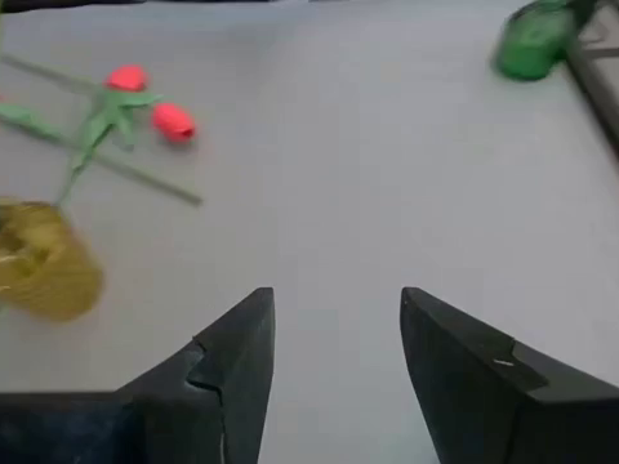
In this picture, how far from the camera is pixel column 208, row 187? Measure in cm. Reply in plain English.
Looking through the camera, pixel column 208, row 187 is about 39.3 centimeters away.
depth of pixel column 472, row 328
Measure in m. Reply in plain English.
Looking through the camera, pixel column 472, row 328 is about 0.082 meters away.
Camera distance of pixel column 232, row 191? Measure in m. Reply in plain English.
Looking through the camera, pixel column 232, row 191 is about 0.389 meters away.
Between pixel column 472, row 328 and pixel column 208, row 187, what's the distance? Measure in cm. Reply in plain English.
The real-world distance between pixel column 472, row 328 and pixel column 208, row 187 is approximately 34.1 centimeters.
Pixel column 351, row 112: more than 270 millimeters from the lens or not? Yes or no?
yes
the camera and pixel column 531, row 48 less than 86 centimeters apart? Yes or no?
yes
